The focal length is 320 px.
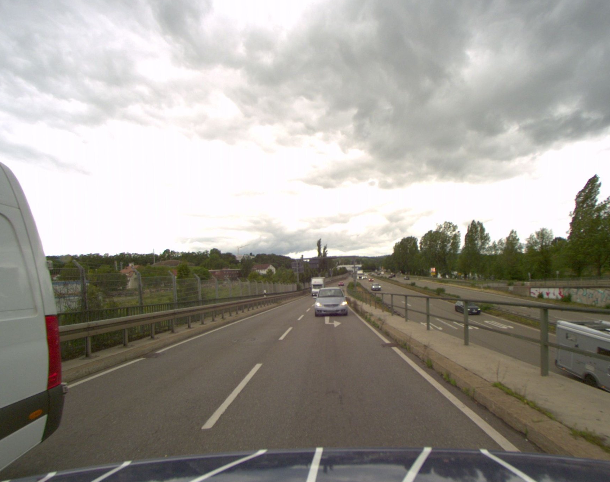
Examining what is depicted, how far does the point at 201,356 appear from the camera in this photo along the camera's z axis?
803cm

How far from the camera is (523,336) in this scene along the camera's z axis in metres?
24.5

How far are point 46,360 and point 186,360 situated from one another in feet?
18.2

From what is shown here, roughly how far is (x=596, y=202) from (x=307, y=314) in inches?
2670

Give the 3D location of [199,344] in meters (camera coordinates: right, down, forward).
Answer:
(-3.29, 3.27, 9.84)

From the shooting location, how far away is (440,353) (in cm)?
649

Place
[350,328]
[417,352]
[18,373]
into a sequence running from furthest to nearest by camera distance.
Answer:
[350,328] > [417,352] > [18,373]

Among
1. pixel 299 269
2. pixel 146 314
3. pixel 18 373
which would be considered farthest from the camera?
pixel 299 269

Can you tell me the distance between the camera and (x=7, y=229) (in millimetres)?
2515

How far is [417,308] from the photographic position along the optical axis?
4230 cm

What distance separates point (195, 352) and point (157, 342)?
5.86 feet

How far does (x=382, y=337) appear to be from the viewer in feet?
31.8

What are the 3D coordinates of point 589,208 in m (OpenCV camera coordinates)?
(46.65, -5.17, 51.56)

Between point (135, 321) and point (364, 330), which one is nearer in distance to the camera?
point (135, 321)

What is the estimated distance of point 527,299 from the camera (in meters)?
48.9

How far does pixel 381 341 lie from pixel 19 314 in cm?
833

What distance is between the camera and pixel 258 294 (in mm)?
27933

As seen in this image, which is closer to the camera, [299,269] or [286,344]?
[286,344]

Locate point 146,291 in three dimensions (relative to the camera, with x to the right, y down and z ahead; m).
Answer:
(-5.47, 1.79, 11.23)

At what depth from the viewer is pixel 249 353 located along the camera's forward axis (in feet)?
26.6

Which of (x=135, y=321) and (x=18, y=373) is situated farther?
(x=135, y=321)

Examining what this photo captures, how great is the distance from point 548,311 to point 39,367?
47.1m

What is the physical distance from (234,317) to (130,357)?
994 centimetres
